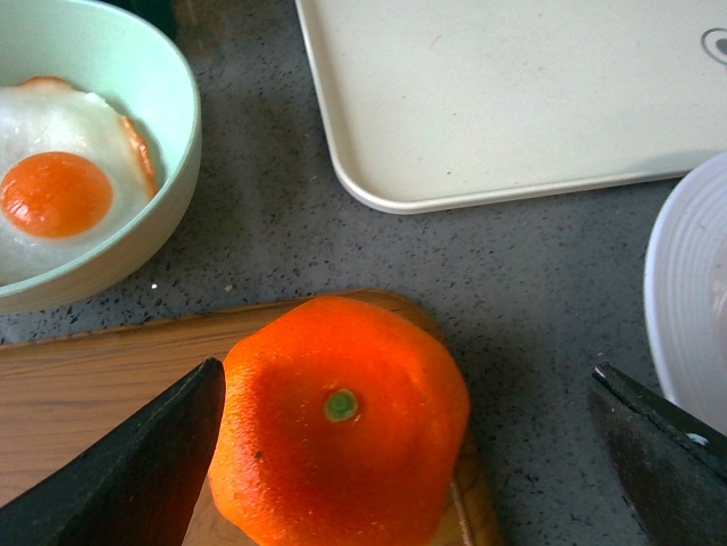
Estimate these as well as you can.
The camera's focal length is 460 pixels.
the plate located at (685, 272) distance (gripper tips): 14 centimetres
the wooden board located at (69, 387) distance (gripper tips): 13 centimetres
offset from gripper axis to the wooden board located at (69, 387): 11 centimetres to the left, 4 centimetres down
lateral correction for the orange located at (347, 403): left
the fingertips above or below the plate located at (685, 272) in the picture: below
